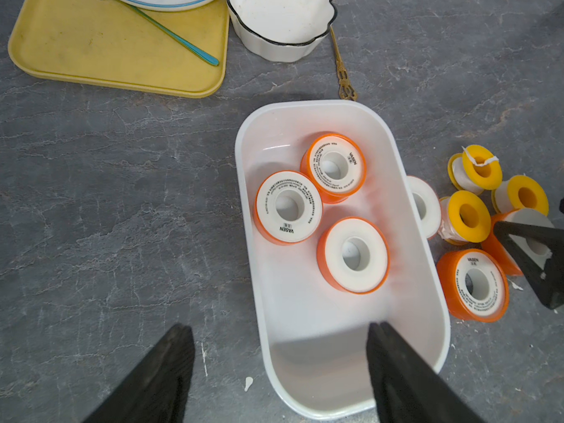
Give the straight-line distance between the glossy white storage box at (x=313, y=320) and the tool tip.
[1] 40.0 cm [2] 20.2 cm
2
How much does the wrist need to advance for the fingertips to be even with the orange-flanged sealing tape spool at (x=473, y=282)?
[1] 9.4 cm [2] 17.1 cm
2
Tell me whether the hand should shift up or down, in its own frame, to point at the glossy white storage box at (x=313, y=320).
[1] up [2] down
2
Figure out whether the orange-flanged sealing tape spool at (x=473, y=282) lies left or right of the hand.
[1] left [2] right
2
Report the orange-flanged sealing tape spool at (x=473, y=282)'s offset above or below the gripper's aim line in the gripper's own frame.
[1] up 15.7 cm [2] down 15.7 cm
2
